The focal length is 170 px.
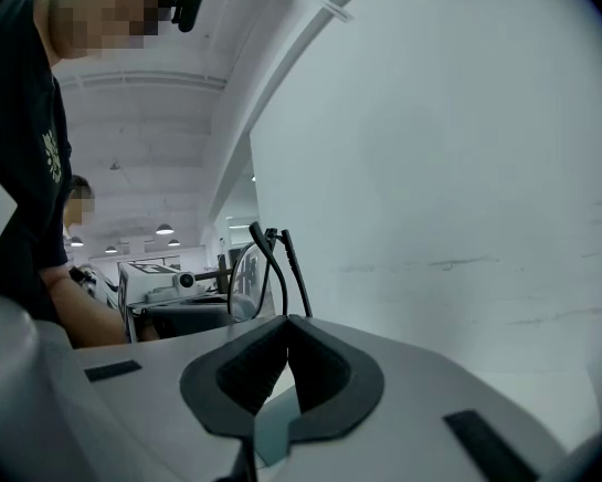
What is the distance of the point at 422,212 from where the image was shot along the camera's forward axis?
1.201 ft

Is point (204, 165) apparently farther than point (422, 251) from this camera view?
Yes

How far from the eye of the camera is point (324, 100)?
0.53 m

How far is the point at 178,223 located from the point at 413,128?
583.5cm

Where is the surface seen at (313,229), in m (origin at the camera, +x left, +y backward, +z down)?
(-0.051, -0.699, -0.049)

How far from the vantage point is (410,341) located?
409 mm

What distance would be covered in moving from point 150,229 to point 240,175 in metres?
4.63

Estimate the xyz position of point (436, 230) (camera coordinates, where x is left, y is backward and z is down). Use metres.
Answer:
(-0.327, -0.343, -0.022)

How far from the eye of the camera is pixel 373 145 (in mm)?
434

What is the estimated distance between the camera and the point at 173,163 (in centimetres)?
293.9

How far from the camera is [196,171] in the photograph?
3.52 meters

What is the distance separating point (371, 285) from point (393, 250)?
13.8 centimetres

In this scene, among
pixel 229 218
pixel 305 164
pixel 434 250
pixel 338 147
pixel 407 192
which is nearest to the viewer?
pixel 434 250

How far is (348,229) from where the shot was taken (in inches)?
21.96

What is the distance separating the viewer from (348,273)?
22.81 inches

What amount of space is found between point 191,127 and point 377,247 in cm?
341.4

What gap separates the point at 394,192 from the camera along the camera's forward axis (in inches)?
16.38

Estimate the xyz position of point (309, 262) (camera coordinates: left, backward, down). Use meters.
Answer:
(-0.040, -0.744, 0.096)

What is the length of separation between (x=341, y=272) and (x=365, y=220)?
21.0 centimetres

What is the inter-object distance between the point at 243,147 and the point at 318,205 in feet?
3.66

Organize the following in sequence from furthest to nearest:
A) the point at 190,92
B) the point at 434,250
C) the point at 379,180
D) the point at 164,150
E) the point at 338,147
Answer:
the point at 164,150 > the point at 190,92 > the point at 338,147 > the point at 379,180 > the point at 434,250

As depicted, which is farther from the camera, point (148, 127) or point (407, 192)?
point (148, 127)
